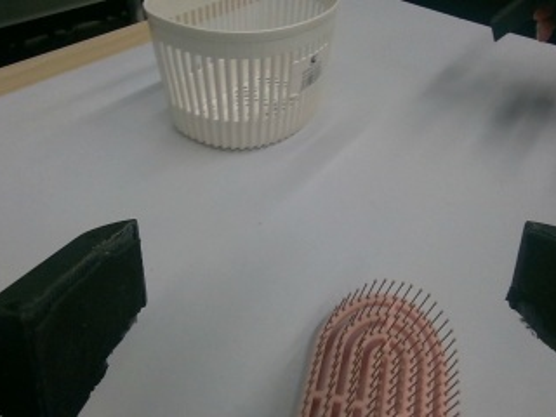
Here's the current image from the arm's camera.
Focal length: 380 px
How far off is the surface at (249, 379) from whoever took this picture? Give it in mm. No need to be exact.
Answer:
Approximately 197 mm.
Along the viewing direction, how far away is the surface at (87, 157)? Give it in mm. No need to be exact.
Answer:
Approximately 309 mm.
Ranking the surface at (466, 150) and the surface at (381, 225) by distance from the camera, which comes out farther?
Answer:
The surface at (466, 150).
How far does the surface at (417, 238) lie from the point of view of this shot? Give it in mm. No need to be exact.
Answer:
Approximately 269 mm.
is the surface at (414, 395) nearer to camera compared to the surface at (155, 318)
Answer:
Yes.
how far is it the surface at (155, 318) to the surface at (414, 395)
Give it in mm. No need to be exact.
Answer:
Approximately 145 mm.
